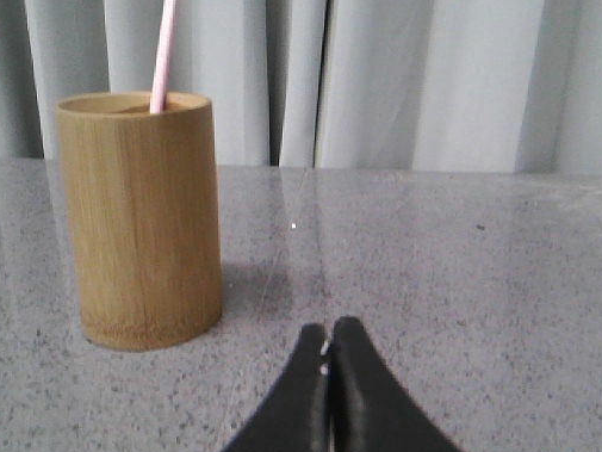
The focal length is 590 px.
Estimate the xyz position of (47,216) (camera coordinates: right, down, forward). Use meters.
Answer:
(-0.222, -0.009, 0.528)

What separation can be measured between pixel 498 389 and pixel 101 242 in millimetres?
210

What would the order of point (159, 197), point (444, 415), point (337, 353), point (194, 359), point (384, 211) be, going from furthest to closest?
point (384, 211)
point (194, 359)
point (159, 197)
point (444, 415)
point (337, 353)

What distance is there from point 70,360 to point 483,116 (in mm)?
523

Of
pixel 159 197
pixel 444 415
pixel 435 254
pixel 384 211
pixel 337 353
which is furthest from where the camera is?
pixel 384 211

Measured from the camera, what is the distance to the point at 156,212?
294 mm

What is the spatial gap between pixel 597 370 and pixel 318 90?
45.4 centimetres

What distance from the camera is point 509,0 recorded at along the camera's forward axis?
2.023 feet

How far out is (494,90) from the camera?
0.654 metres

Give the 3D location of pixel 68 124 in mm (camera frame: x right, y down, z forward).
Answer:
(-110, -48, 284)

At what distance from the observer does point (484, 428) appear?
0.863ft

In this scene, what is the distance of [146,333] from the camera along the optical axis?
12.52 inches

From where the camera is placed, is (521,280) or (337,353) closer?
(337,353)

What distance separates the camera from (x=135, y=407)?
28.0 cm

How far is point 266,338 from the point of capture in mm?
333

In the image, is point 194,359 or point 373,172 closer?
point 194,359

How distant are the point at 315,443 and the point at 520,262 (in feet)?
1.293

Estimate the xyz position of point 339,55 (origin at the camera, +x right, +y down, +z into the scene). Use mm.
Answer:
(42, -189, 643)

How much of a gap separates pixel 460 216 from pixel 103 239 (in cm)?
33.7

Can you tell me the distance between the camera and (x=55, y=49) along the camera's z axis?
689 mm

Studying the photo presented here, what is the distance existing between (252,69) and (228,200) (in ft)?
0.586

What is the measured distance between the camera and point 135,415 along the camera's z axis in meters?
0.274
